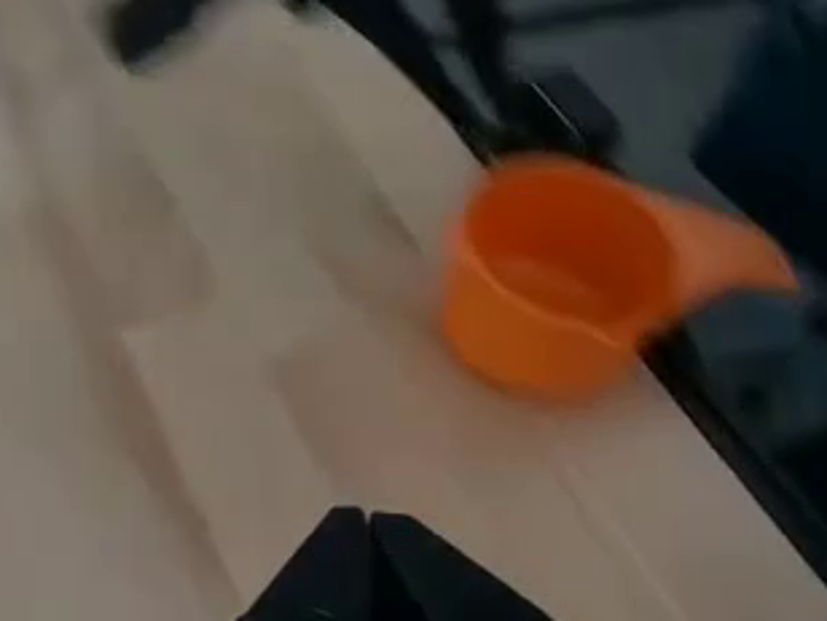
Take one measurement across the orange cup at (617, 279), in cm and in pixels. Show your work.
Real span ≈ 8.8 cm
Edges: (574, 396), (650, 192)
Span in the image = sqrt((650 - 574)^2 + (396 - 192)^2) = 218 px
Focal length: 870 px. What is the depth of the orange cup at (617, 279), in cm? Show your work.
Distance = focal length * real span / span in the image = 870 * 8.8 / 218 = 35.1 cm
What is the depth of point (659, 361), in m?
0.37
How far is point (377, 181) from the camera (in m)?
0.41
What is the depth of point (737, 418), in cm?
35.2
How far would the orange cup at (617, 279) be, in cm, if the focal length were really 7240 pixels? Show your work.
Distance = focal length * real span / span in the image = 7240 * 8.8 / 218 = 292.3 cm
